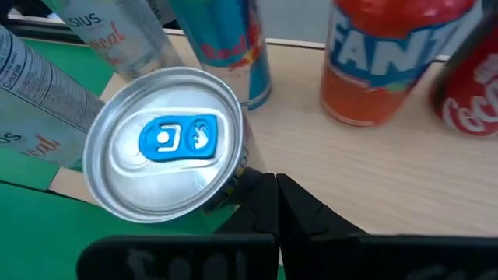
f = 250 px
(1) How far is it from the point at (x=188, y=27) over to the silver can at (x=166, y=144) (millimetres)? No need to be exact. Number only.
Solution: 86
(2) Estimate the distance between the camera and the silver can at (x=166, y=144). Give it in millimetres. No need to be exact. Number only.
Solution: 93
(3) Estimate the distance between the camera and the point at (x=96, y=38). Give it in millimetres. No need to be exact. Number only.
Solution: 179
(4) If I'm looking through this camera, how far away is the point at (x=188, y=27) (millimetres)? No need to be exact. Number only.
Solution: 146
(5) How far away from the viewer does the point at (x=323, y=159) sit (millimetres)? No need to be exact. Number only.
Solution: 207
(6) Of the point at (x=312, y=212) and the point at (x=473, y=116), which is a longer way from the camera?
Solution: point at (x=473, y=116)
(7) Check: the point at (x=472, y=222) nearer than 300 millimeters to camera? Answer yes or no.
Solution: yes
